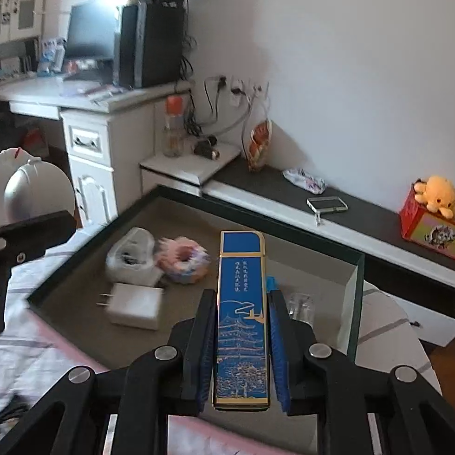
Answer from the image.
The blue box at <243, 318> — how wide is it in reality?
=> 1.8 cm.
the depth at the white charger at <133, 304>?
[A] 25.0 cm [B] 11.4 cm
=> [A] 25.0 cm
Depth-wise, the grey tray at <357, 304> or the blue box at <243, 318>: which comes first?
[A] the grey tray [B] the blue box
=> [B] the blue box
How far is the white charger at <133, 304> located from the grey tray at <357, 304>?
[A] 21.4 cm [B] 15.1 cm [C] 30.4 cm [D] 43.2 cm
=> [A] 21.4 cm
